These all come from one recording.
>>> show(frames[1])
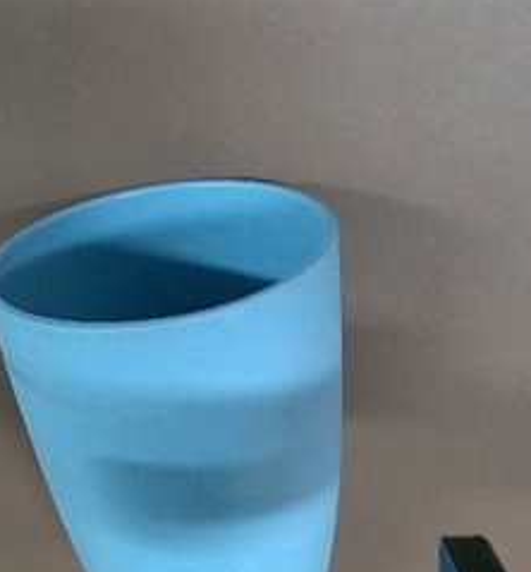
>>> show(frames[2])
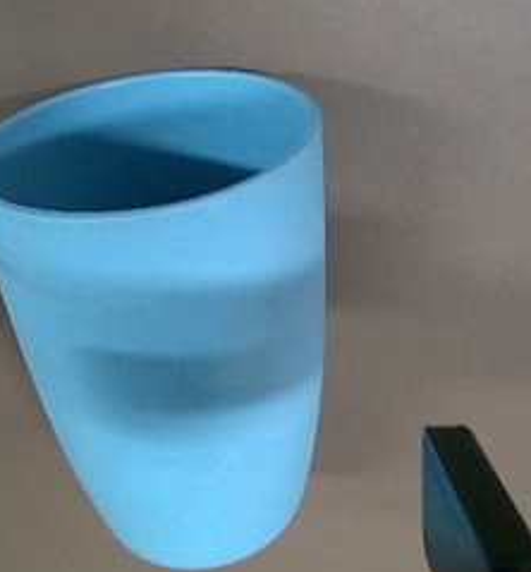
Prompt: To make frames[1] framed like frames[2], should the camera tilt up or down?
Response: Down

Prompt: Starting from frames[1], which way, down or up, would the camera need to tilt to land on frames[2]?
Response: Down

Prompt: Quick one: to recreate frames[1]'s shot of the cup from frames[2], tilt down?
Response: No

